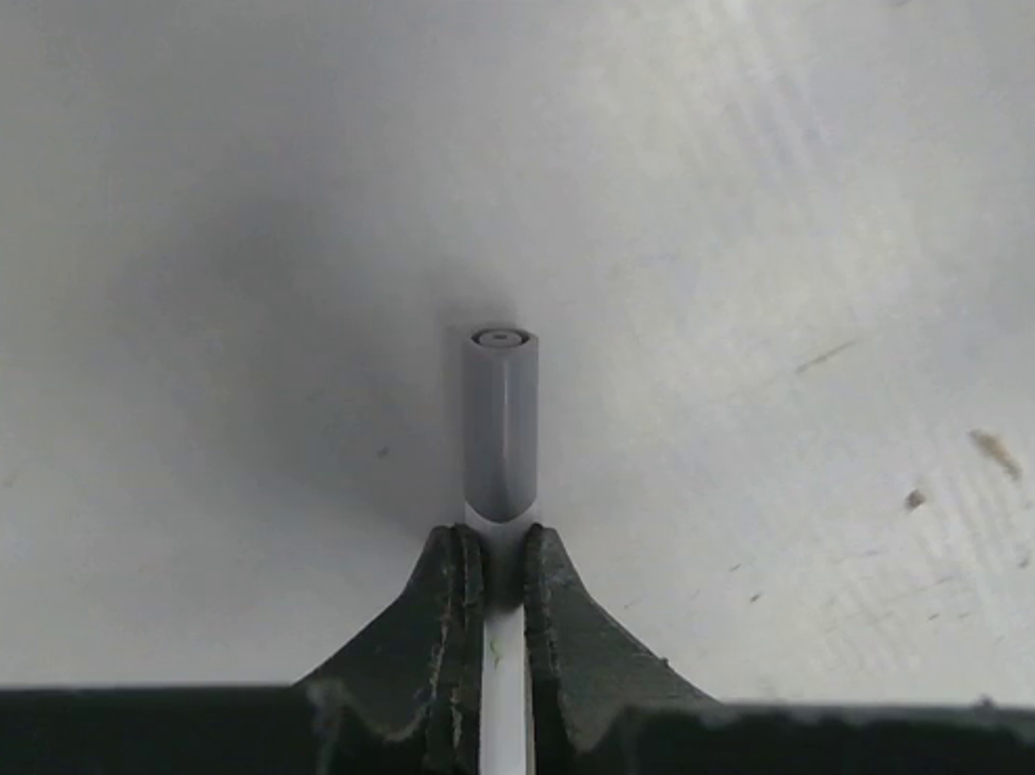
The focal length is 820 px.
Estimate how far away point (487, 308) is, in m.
0.136
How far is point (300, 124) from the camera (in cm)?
12.3
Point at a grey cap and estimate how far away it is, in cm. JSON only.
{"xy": [499, 380], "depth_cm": 13.2}
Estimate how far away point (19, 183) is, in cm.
12.5
